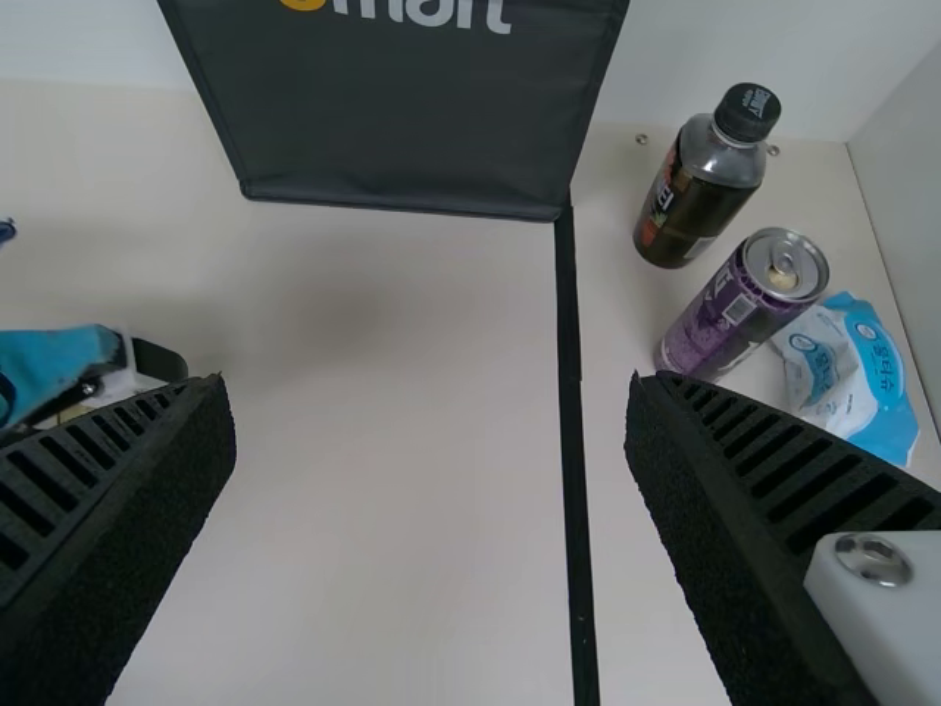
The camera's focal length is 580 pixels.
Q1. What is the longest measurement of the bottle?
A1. 162 millimeters.

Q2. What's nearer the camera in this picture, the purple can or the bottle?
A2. The purple can.

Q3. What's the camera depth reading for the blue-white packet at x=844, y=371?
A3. 429 millimeters.

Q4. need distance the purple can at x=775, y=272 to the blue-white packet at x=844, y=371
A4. 134 millimeters.

